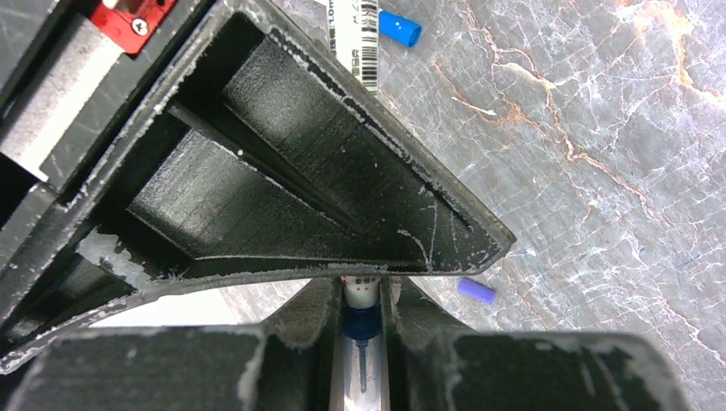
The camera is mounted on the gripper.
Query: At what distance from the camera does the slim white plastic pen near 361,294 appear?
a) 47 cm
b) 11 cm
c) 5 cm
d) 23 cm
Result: b
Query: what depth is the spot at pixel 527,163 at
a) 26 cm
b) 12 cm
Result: a
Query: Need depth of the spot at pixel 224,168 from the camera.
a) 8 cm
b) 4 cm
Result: a
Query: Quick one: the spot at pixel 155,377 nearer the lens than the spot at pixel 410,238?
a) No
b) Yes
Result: b
